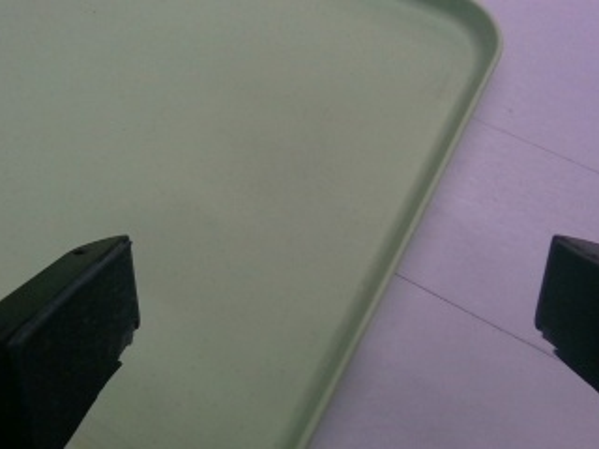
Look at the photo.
camera depth of the surface at (315, 287)	17.6 centimeters
camera range to the surface at (197, 77)	21.6 centimeters
the surface at (596, 34) depth value	22.4 centimeters
distance between the surface at (167, 304) and the surface at (197, 77)	12.0 centimeters
the surface at (291, 156) camera distance	19.9 centimeters
direct distance the surface at (111, 101)–the surface at (541, 341)	23.2 centimeters
farther target (the surface at (111, 101), the surface at (167, 304))	the surface at (111, 101)
